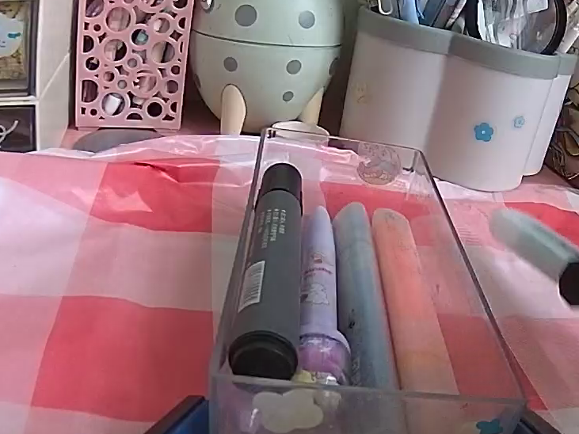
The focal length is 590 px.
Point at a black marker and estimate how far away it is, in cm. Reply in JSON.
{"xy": [266, 324], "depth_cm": 15.2}
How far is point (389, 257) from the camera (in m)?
0.234
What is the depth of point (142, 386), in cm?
16.8
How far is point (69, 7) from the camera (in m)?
0.276
